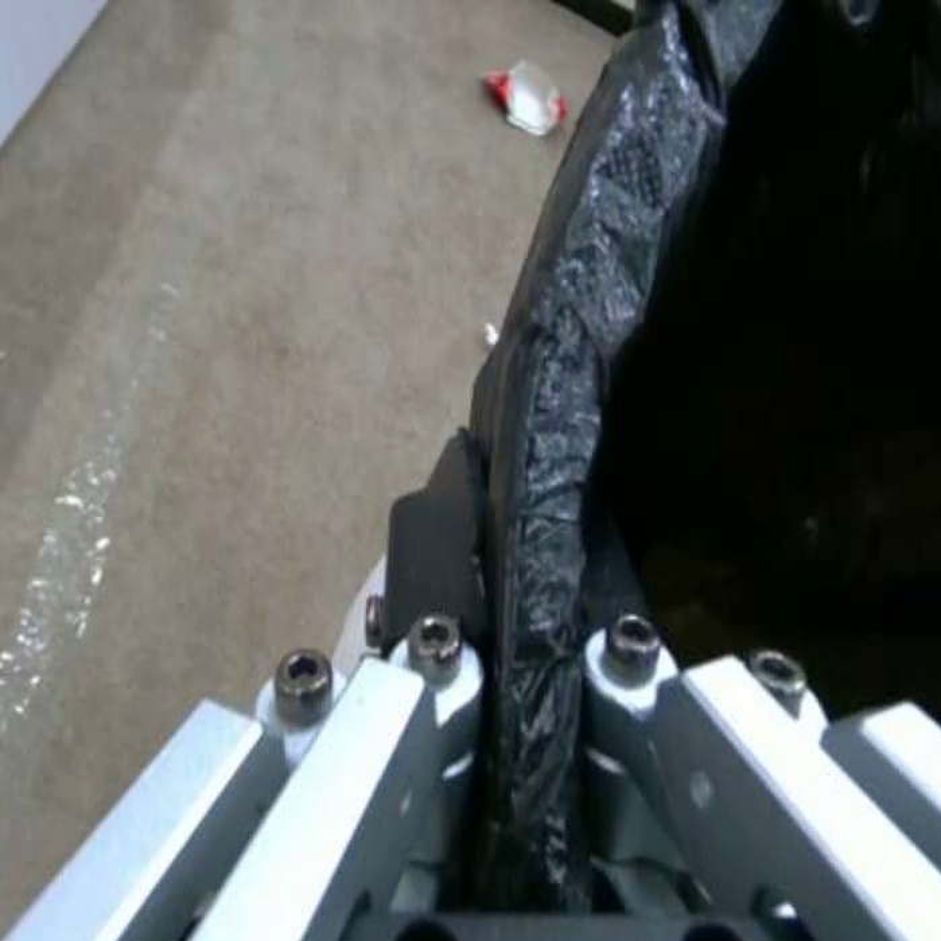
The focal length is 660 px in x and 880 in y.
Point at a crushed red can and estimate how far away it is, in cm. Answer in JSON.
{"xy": [523, 89], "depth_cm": 116.0}
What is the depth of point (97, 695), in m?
0.487
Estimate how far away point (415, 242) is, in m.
0.898
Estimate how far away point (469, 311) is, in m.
0.863
